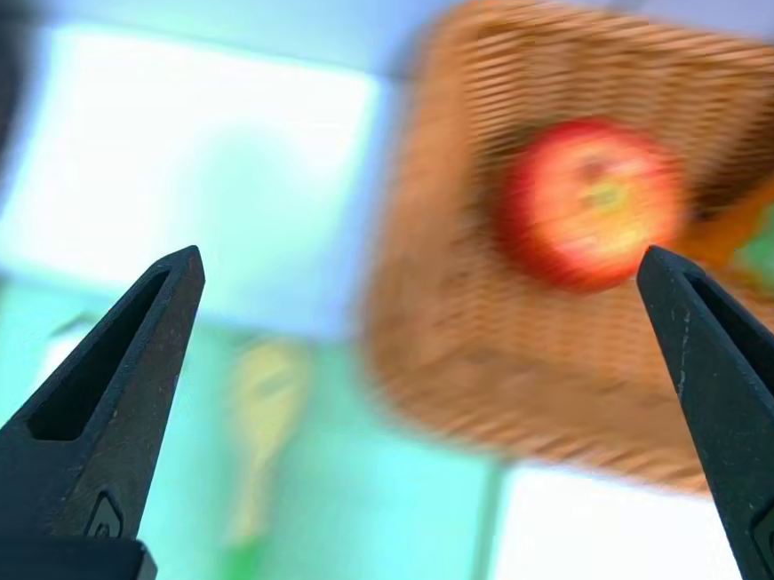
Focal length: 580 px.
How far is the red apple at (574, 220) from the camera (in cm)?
25.8
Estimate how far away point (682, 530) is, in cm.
29.3
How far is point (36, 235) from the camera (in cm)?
34.2
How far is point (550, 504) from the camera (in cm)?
29.8
